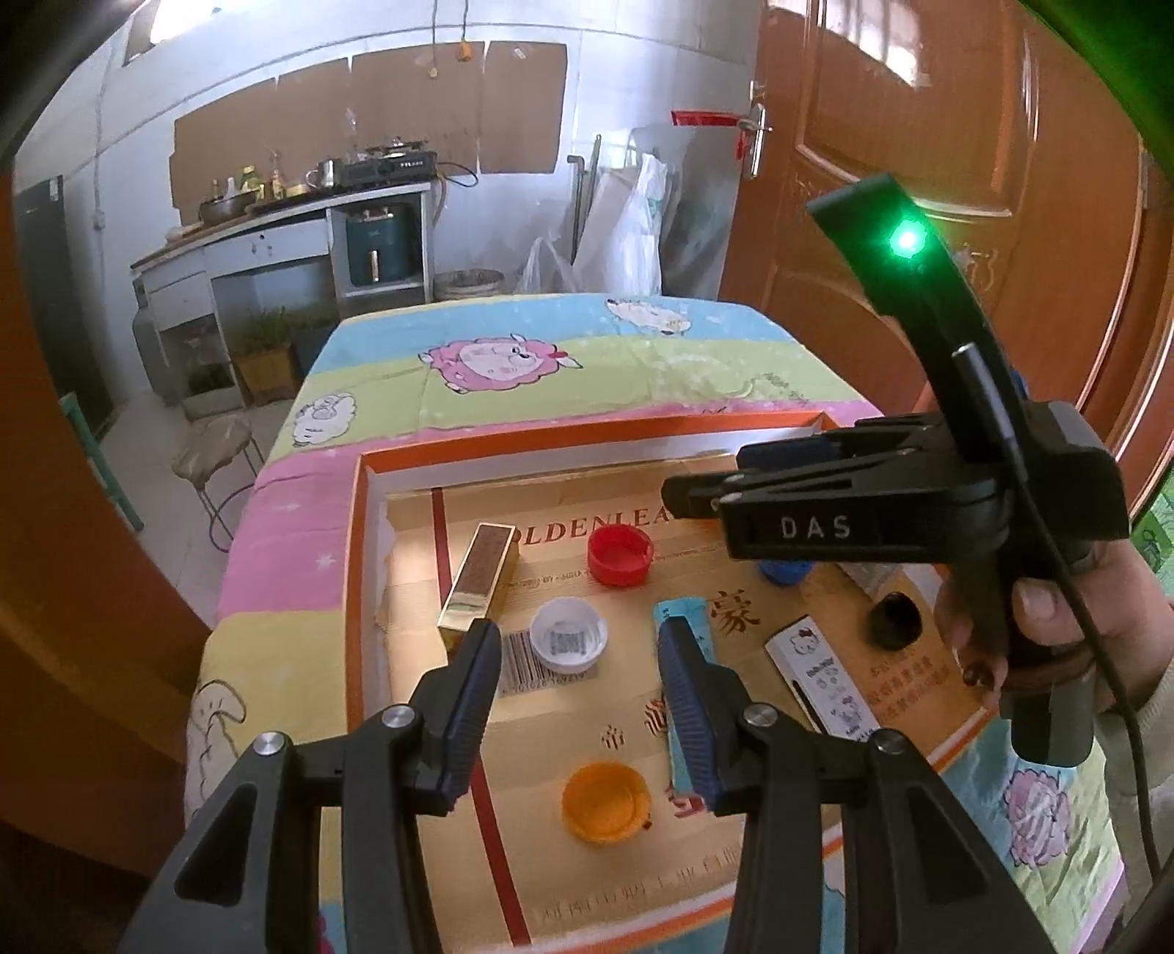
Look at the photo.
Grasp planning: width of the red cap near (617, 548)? 30 mm
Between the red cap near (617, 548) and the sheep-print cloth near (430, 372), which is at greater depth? the sheep-print cloth
